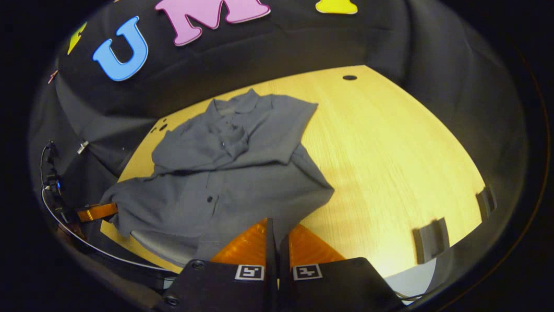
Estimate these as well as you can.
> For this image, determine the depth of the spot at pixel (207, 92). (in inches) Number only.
25.9
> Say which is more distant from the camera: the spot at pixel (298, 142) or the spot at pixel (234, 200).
spot at pixel (298, 142)
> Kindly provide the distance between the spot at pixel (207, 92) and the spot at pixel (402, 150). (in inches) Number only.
29.6
